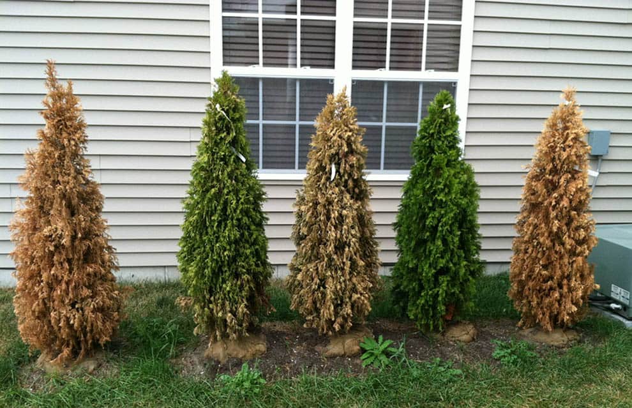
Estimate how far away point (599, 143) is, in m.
4.83
